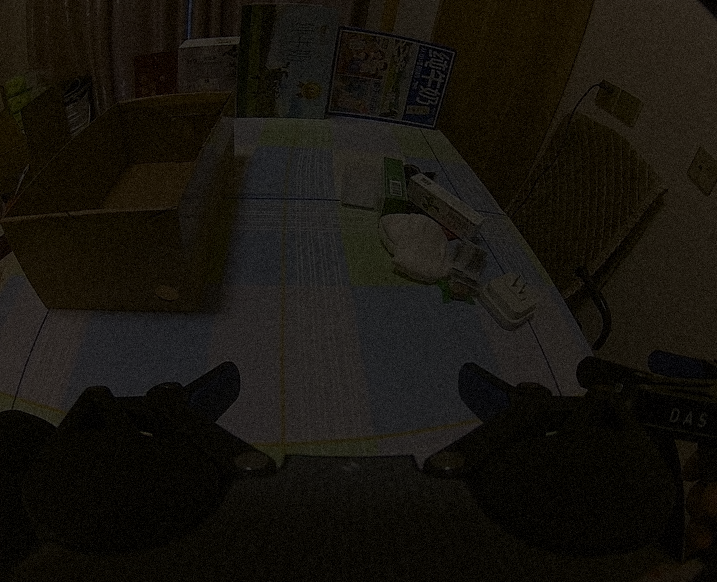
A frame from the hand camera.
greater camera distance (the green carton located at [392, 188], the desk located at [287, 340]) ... The green carton
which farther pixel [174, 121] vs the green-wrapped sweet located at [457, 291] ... Pixel [174, 121]
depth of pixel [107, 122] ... 38cm
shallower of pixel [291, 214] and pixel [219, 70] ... Pixel [291, 214]
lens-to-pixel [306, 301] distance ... 36cm
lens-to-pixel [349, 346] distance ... 33cm
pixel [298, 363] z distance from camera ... 30cm
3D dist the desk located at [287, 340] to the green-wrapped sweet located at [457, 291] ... 20cm
